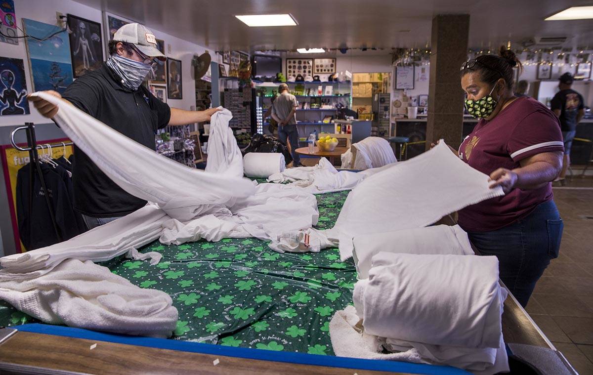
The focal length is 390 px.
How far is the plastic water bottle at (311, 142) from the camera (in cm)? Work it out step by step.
Edge pixels: (311, 133), (310, 152)
Real size: about 31.6 cm
Apparent size = sqrt((311 - 310)^2 + (152 - 133)^2) = 19 px
Distance from the camera = focal length * real size / apparent size = 390 * 31.6 / 19 = 648.6 cm
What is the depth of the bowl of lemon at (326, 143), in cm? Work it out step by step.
Edge pixels: (316, 142), (338, 142)
Real size: about 30.0 cm
Apparent size = 338 - 316 = 22 px
Distance from the camera = focal length * real size / apparent size = 390 * 30.0 / 22 = 531.8 cm
